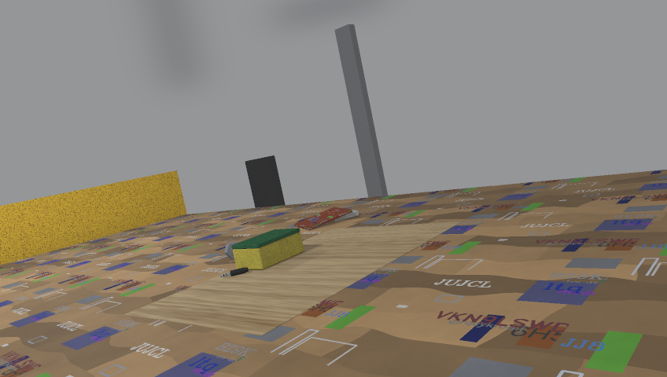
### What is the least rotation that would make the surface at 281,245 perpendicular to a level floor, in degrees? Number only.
1

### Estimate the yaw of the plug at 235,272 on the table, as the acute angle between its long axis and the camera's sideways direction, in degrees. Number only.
10

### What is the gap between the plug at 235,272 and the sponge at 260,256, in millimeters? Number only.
5

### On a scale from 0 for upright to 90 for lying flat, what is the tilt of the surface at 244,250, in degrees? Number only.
1

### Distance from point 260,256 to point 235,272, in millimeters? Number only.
41

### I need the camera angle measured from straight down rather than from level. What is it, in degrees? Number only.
85

